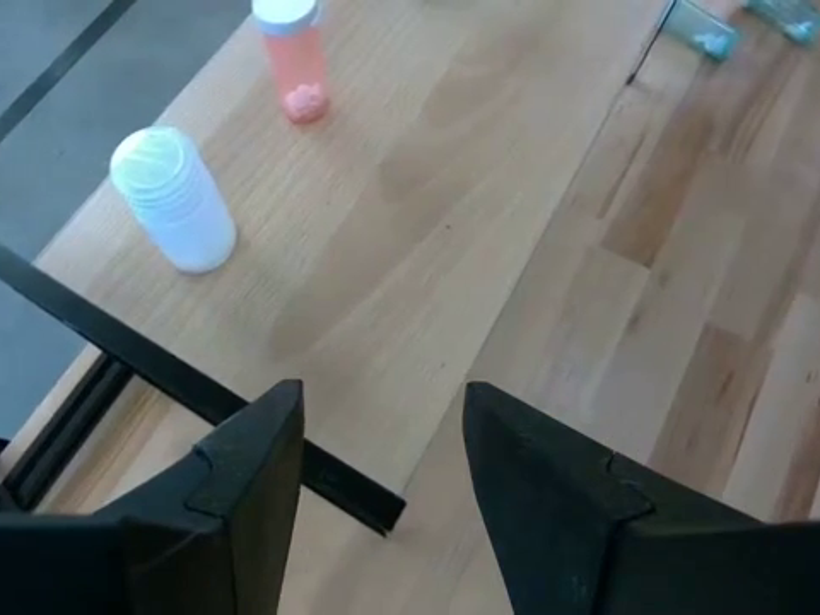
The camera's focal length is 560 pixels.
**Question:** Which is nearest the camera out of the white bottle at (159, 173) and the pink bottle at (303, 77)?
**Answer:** white bottle

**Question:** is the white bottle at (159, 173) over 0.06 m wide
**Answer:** no

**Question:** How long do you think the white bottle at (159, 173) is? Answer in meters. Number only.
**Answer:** 0.063

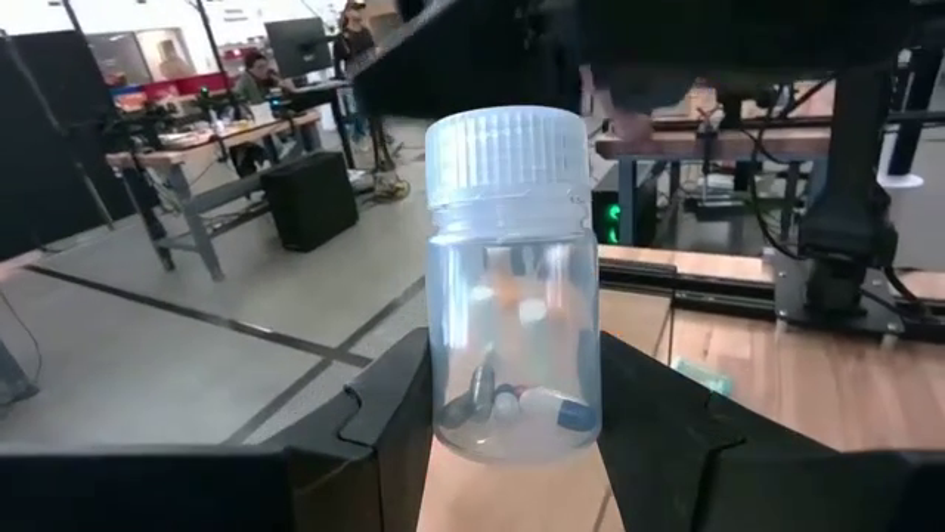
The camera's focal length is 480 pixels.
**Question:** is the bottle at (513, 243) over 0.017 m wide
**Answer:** yes

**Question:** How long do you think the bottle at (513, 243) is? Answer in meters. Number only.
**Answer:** 0.064

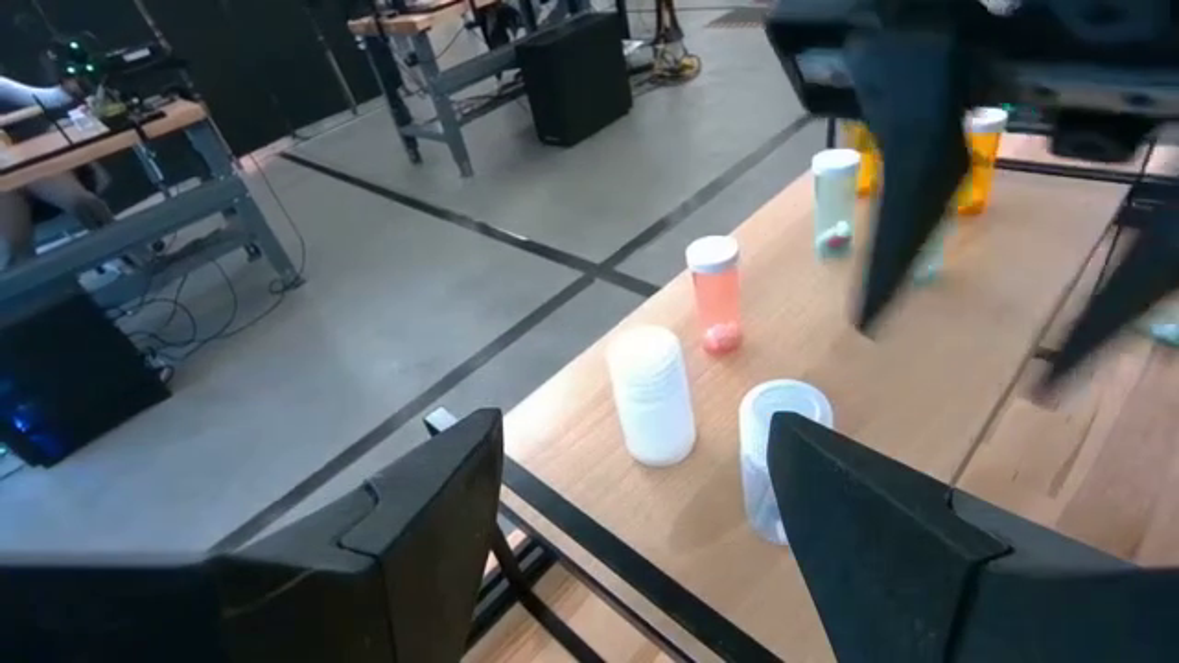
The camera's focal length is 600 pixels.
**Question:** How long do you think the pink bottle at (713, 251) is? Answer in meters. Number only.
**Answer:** 0.065

